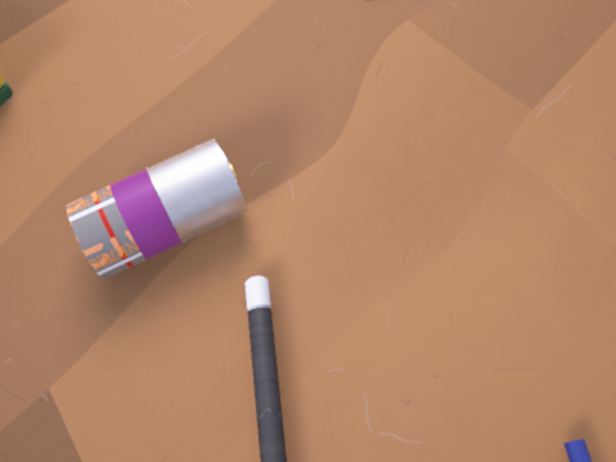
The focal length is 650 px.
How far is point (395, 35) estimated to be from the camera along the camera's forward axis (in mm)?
247

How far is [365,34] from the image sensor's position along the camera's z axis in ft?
0.814

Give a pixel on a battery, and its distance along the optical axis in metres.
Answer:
(156, 209), 0.192 metres

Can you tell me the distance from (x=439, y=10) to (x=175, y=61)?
0.104 meters

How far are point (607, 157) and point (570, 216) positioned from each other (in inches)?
1.08

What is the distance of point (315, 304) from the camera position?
0.203 m

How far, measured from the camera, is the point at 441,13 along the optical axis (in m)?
0.251

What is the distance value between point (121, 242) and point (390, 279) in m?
0.084

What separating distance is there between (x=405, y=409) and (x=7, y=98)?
0.181 meters

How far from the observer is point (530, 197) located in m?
0.216

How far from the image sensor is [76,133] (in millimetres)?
234

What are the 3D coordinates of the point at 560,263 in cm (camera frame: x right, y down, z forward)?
(8.0, 1.0, 20.6)

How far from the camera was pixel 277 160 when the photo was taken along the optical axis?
0.742 feet

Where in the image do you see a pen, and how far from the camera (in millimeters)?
[269, 409], 183 millimeters

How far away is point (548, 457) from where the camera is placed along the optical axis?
18.2 cm

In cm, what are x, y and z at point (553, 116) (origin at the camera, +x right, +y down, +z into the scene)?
(8.7, -4.0, 22.9)

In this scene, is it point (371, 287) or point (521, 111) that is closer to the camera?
point (371, 287)

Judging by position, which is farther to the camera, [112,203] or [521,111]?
[521,111]
